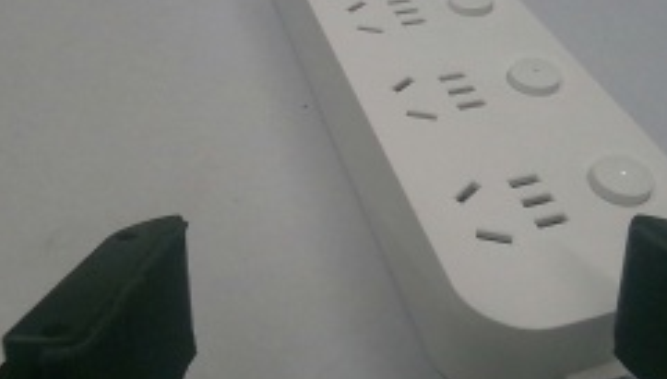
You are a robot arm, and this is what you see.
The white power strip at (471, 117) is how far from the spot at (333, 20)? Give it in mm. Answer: 58 millimetres
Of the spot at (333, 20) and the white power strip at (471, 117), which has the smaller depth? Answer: the white power strip at (471, 117)
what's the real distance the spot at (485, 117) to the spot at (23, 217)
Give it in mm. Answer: 130 millimetres
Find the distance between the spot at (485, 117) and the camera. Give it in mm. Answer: 155 millimetres
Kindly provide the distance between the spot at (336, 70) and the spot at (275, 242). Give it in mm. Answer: 53 millimetres
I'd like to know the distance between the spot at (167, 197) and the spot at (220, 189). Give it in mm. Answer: 15 millimetres
